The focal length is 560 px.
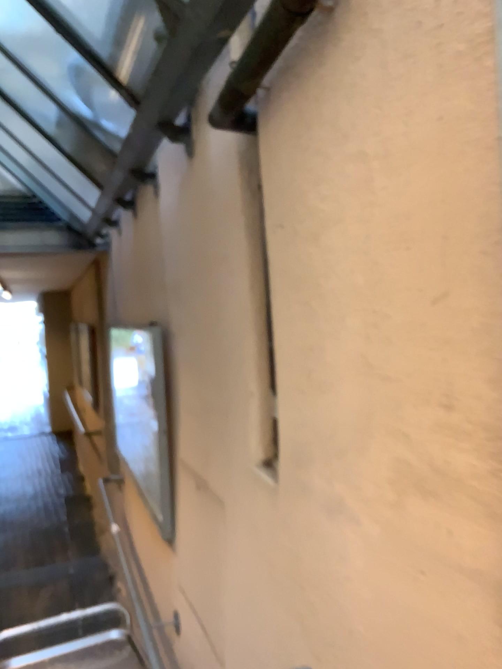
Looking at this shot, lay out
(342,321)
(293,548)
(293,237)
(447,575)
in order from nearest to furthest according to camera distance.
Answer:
1. (447,575)
2. (342,321)
3. (293,237)
4. (293,548)

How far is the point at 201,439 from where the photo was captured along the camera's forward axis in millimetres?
1950

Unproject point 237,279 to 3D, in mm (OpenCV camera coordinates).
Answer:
(-37, -140, 1498)

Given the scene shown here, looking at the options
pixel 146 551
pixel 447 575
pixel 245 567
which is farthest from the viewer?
pixel 146 551

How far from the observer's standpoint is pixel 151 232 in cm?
259

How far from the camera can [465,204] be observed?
2.15 ft

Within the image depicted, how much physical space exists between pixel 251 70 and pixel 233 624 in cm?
147

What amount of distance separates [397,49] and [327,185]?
0.25m

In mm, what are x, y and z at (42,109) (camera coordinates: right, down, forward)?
(-918, -973, 2465)

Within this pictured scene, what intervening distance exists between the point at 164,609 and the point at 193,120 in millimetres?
1991

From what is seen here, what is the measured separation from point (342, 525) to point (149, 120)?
54.3 inches

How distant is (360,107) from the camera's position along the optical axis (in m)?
0.86

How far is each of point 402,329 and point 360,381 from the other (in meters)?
0.15

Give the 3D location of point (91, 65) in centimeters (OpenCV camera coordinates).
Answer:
(-50, -83, 175)

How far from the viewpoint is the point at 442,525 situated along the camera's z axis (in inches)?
28.9

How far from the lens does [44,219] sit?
4578 millimetres

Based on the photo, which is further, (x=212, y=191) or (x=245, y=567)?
(x=212, y=191)

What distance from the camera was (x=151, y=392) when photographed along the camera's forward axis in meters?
2.54

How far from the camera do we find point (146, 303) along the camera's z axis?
2818 mm

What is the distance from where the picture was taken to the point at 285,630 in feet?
4.24

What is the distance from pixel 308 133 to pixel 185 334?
1211 millimetres

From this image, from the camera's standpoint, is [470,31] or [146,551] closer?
[470,31]

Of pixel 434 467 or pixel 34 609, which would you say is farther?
pixel 34 609
